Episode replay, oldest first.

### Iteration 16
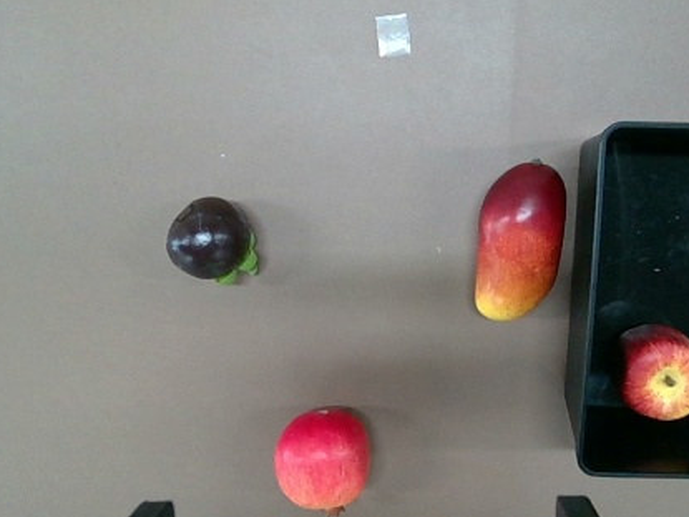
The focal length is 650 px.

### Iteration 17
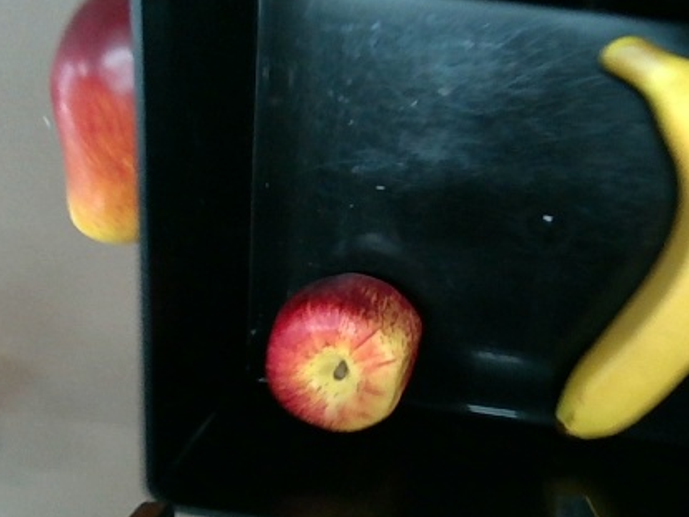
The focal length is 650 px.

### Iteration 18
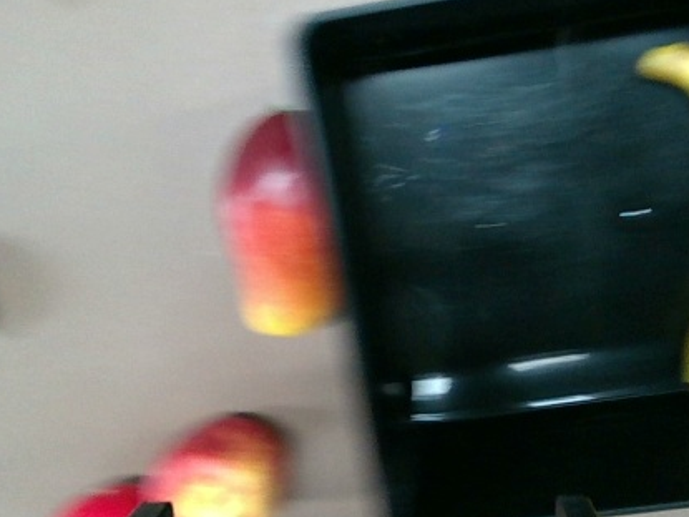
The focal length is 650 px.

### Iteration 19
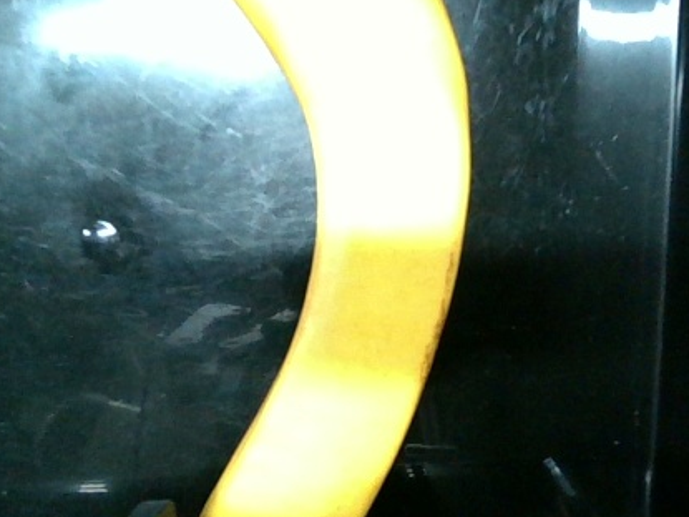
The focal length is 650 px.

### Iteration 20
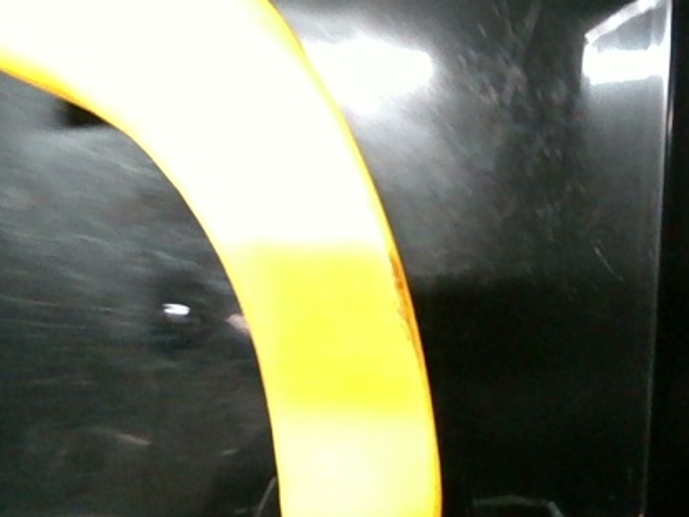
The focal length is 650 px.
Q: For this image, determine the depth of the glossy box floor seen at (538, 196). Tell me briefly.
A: Close to 18.7 centimeters.
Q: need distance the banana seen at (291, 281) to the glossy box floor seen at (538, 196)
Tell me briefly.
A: Approximately 10.3 centimeters.
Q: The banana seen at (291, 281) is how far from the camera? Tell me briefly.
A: Maybe 11.1 centimeters.
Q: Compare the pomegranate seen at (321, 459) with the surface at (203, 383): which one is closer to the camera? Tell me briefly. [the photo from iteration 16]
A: The pomegranate seen at (321, 459) is closest.
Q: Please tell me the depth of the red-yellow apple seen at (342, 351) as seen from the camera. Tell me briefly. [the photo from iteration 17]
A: I'd estimate 27.9 centimeters.
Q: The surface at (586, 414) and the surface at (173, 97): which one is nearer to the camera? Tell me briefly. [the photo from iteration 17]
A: The surface at (173, 97) is the nearer one.
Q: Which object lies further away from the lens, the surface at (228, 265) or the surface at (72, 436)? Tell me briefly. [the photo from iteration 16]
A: The surface at (72, 436) is the farther one.
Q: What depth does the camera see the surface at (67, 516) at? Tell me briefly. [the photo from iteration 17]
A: That's 42.1 centimeters.
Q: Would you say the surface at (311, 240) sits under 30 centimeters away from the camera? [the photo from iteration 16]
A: Nope
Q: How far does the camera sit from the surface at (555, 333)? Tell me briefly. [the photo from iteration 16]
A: Roughly 51.1 centimeters from the viewpoint.
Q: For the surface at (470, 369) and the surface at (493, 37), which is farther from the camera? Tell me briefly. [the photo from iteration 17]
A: That would be the surface at (470, 369).
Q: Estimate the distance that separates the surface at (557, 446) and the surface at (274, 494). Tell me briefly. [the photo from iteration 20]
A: Around 9.4 centimeters.
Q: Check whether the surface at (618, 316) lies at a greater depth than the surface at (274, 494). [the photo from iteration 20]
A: Yep
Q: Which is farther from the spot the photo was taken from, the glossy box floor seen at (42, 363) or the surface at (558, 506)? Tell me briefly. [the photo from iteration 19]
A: The glossy box floor seen at (42, 363) is more distant.
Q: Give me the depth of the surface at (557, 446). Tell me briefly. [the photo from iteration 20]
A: It's roughly 19.5 centimeters from the lens.
